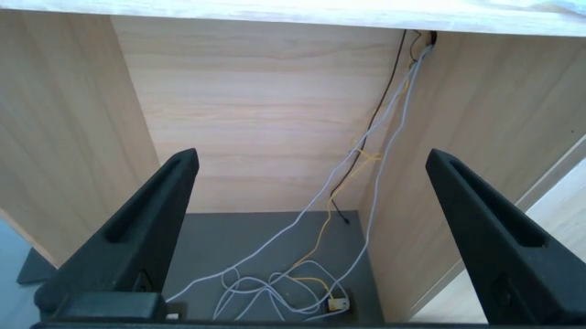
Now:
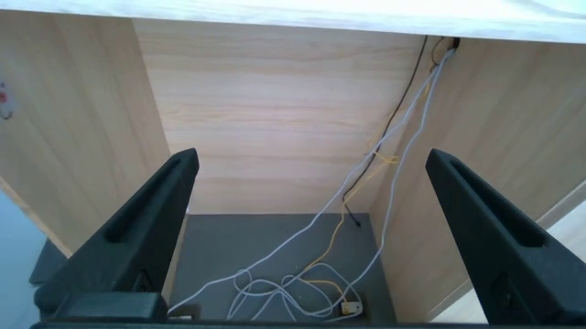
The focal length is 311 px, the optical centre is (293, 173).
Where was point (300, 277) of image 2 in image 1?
[288, 274]
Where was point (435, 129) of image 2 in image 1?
[416, 125]
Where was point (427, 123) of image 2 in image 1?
[408, 120]
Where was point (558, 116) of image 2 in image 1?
[524, 110]
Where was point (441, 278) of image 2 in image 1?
[423, 273]
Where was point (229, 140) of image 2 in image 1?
[214, 138]
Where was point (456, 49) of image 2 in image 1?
[433, 45]
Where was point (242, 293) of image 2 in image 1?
[229, 291]
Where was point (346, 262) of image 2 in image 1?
[334, 259]
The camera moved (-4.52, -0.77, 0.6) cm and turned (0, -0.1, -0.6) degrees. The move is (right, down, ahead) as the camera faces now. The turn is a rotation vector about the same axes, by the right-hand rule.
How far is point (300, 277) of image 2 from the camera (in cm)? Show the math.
Same point in image 1: (288, 274)
Lens distortion: small
Without the rotation = (288, 274) rotated by (0, 0.1, 0.6) degrees = (287, 274)
Disparity in x = 287 − 300 = -13 px
Pixels from centre = 287 − 293 = -6 px
Depth = (focal length × move right − pixels from centre × move ahead) ÷ disparity = (311 × (-4.52) − (-6) × 0.6) ÷ (-13) = (-1405.72 − (-3.6)) ÷ (-13) = -1402.12 ÷ (-13) = 107.9 cm
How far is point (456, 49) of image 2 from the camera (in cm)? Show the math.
Same point in image 1: (433, 45)
Lens distortion: small
Without the rotation = (433, 45) rotated by (0, 0.1, 0.6) degrees = (435, 46)
Disparity in x = 435 − 456 = -21 px
Pixels from centre = 435 − 293 = 142 px
Depth = (focal length × move right − pixels from centre × move ahead) ÷ disparity = (311 × (-4.52) − 142 × 0.6) ÷ (-21) = (-1405.72 − 85.2) ÷ (-21) = -1490.92 ÷ (-21) = 71.0 cm
